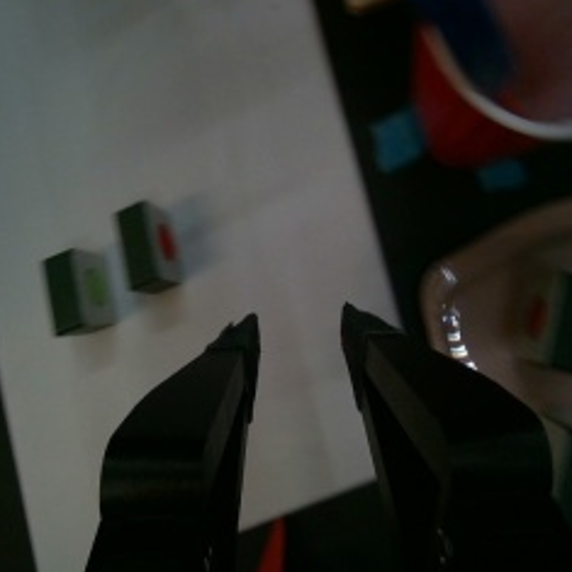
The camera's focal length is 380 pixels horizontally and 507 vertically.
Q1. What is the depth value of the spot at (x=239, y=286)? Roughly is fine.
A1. 25 cm

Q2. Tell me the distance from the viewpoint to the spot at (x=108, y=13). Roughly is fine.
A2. 28 cm

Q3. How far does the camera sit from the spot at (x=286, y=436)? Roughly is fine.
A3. 24 cm

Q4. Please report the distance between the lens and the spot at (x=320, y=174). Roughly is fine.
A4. 25 cm

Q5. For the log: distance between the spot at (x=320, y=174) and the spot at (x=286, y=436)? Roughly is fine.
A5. 13 cm

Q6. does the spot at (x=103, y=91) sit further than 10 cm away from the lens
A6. yes

